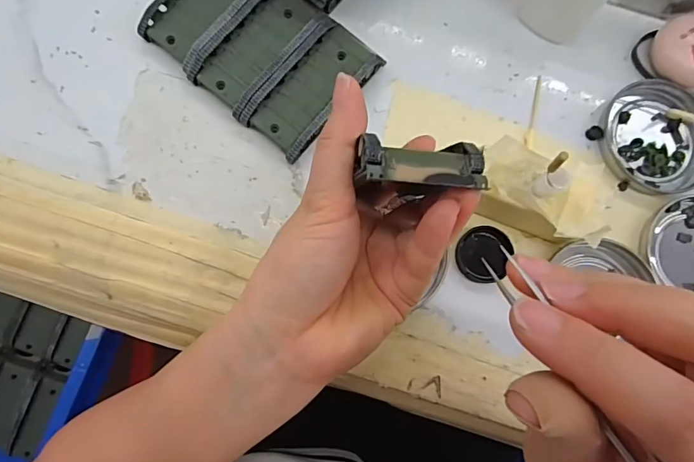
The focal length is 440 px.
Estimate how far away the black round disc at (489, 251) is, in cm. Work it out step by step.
Endpoints: (485, 225), (485, 284)
Real size ≈ 3.8 cm
Apparent size = 284 - 225 = 59 px
Depth = focal length × real size / apparent size = 440 × 3.8 / 59 = 28.3 cm
